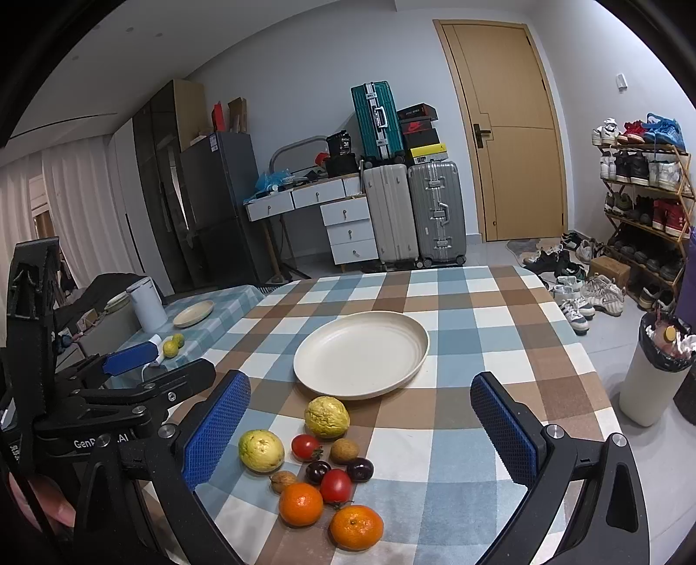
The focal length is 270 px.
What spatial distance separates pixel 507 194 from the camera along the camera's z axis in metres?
2.018

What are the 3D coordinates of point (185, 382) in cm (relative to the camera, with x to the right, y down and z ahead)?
(-9.8, 4.6, 12.0)

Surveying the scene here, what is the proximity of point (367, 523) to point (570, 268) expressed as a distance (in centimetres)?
173.6

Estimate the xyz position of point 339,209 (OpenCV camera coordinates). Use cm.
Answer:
(-14.8, -65.6, 184.9)

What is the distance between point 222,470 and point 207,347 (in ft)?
2.151

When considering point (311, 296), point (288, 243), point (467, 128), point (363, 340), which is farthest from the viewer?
point (288, 243)

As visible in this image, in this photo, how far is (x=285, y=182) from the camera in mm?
2035

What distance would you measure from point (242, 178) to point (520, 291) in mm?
2301

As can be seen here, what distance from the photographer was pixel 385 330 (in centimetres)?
43.9

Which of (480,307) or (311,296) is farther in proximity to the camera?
(311,296)

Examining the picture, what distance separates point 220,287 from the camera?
234.6cm

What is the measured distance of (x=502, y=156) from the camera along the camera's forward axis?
186.9 cm

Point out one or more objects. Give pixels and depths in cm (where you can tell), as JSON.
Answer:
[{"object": "cream plate", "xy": [361, 354], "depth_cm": 39.7}, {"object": "white bin", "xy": [648, 382]}]

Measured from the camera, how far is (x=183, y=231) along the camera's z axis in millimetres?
2202

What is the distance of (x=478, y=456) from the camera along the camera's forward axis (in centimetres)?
20.8

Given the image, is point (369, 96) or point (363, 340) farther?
point (369, 96)

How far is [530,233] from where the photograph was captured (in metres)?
2.132

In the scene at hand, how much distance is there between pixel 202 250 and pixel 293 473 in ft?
8.474
